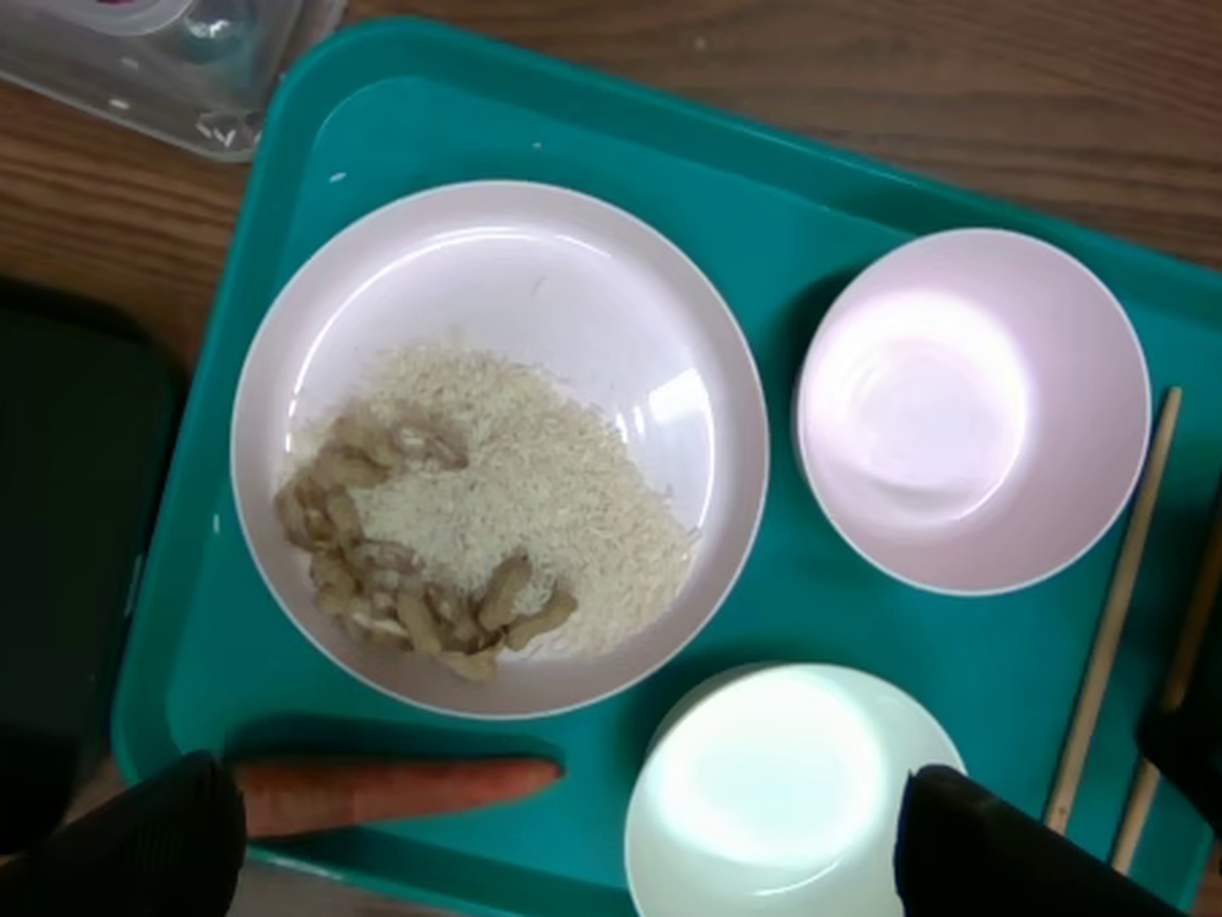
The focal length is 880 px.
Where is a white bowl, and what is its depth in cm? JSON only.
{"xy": [506, 269], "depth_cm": 31.4}
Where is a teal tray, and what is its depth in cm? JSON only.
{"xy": [417, 109], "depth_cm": 31.4}
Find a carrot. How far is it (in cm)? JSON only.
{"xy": [309, 796], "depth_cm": 30.2}
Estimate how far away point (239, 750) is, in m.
0.32
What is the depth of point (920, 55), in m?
0.33
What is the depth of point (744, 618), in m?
0.33
